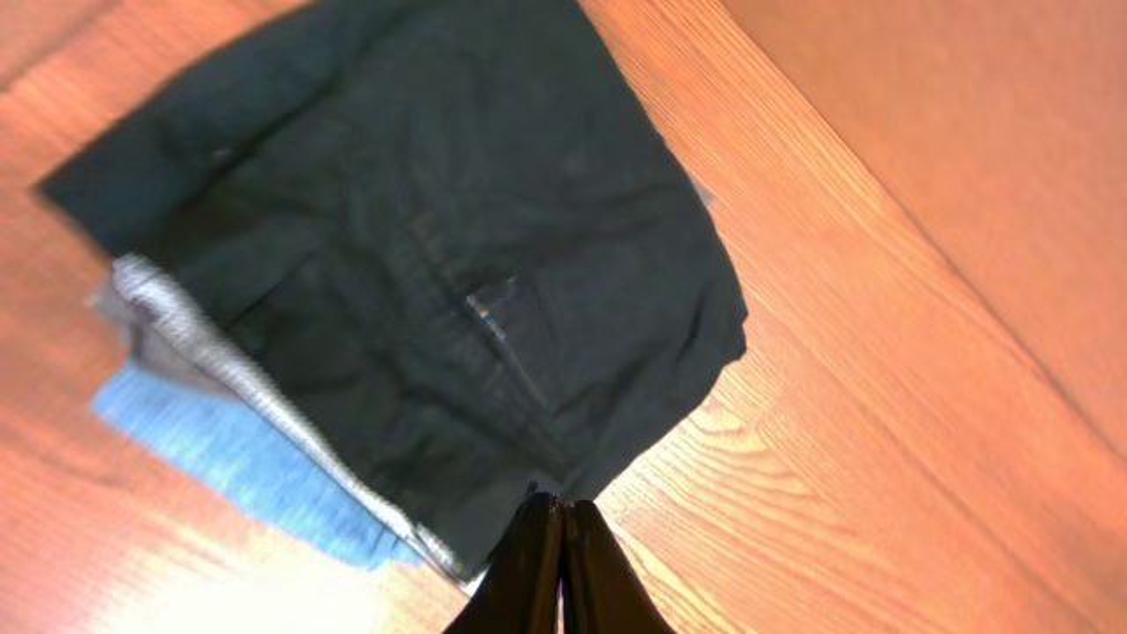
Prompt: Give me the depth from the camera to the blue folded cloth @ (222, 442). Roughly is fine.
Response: 12in.

